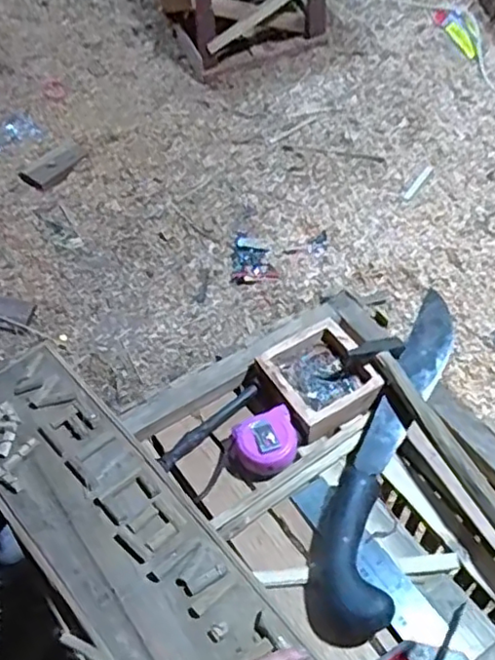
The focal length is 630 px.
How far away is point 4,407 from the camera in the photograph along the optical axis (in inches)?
23.40

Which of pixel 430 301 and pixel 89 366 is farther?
pixel 89 366

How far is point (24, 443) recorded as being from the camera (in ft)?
1.859

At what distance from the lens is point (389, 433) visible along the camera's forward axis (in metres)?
0.584

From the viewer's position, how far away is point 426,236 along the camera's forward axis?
4.228ft

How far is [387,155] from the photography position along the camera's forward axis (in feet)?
4.771

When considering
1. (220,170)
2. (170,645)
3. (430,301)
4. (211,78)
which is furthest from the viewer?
(211,78)

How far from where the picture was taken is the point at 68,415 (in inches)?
22.98

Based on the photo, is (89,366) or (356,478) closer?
(356,478)

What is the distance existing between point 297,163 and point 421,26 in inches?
24.70

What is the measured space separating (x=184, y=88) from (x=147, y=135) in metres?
0.215

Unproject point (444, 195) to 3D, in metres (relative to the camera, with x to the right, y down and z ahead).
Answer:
(0.400, -0.257, 1.369)

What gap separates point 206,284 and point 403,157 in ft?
1.729

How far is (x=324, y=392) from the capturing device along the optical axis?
628 millimetres

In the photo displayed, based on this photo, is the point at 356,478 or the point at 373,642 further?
the point at 356,478

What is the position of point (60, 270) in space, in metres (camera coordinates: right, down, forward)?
(-0.374, -0.107, 1.285)

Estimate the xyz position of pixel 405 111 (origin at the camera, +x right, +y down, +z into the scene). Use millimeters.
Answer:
(356, -472, 1557)

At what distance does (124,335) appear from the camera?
1.178m

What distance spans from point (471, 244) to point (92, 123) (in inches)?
36.22

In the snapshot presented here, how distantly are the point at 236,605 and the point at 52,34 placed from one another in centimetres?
179.4

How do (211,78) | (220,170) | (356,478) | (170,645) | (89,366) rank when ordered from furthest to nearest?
(211,78), (220,170), (89,366), (356,478), (170,645)

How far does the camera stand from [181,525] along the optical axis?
20.01 inches

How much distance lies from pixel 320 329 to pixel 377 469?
164mm
